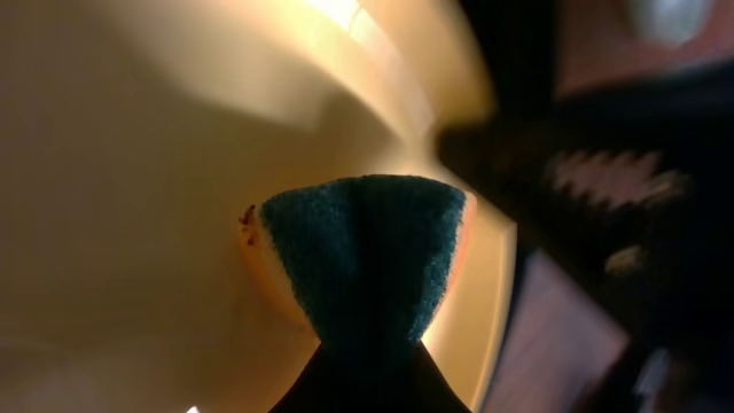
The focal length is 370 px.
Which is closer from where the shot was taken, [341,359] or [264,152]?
[341,359]

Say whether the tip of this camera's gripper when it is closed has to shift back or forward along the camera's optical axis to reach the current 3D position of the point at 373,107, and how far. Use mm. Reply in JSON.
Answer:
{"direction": "forward", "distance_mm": 25}

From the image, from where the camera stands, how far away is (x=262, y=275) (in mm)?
98

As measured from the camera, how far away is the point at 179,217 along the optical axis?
8.6 cm

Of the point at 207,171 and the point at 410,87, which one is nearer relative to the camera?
the point at 207,171

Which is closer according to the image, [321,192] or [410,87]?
[321,192]

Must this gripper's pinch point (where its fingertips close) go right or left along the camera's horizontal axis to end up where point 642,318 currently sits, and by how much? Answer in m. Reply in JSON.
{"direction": "right", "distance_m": 0.066}

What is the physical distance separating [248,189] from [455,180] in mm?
68

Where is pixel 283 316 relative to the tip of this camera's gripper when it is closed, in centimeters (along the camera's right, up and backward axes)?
(-2.4, 0.2, -1.3)

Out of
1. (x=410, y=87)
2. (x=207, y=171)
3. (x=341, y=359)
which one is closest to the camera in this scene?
(x=341, y=359)

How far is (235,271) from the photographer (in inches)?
3.80

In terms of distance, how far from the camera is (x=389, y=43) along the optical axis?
0.116m

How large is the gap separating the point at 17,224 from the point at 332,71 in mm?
80

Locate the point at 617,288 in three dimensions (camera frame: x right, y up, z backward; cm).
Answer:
(6.1, -2.0, -9.1)

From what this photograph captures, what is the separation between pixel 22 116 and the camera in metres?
0.067

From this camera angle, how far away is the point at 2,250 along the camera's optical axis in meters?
0.067

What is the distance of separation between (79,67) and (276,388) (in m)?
0.093

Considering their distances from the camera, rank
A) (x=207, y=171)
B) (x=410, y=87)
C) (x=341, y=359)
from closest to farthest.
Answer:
(x=341, y=359)
(x=207, y=171)
(x=410, y=87)

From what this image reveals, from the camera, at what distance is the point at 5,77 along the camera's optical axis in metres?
0.065

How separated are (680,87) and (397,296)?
0.086 metres

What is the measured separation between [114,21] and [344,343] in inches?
3.08

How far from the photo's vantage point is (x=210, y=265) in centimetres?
9.2

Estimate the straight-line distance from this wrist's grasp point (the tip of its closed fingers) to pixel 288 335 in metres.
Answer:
0.028

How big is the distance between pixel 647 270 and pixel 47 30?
132mm

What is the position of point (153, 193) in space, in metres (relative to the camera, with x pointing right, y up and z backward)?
(-0.048, 0.003, -0.082)

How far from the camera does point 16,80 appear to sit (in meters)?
0.066

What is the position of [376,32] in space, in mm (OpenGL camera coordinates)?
(2, 53, -113)
